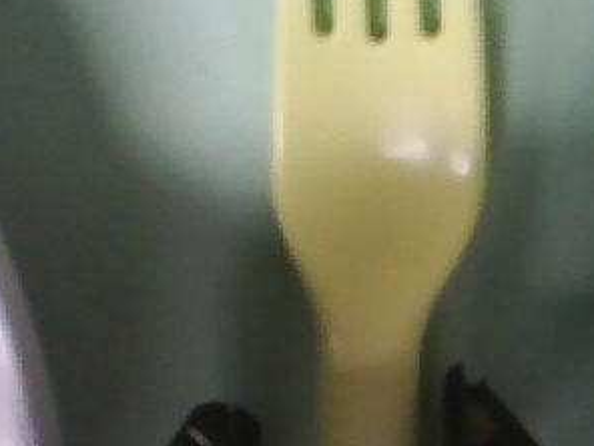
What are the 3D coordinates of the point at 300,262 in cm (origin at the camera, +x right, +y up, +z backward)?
(0.0, -0.5, -11.6)

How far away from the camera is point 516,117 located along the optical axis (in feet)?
0.388

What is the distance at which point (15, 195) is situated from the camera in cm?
13.0

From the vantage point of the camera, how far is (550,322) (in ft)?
0.406

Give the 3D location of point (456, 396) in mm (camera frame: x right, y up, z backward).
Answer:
(18, -20, -114)

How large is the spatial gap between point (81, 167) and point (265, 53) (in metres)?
0.028

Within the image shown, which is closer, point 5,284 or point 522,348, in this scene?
point 5,284

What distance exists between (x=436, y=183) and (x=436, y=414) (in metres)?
0.030

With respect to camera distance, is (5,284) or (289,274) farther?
(289,274)

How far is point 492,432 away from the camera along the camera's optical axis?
10.0 cm

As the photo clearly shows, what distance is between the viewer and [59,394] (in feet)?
0.450

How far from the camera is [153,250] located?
129mm

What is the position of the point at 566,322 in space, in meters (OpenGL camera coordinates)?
(0.034, -0.012, -0.123)

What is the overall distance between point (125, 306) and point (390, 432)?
0.040 metres

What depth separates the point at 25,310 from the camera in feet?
0.350

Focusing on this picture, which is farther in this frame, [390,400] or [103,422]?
[103,422]

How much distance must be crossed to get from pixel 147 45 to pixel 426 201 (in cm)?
3.9

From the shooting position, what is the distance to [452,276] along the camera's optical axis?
124mm

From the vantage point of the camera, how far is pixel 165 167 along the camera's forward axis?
12.6 centimetres

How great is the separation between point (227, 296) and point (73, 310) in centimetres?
2.1

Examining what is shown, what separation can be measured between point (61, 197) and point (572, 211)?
2.56 inches
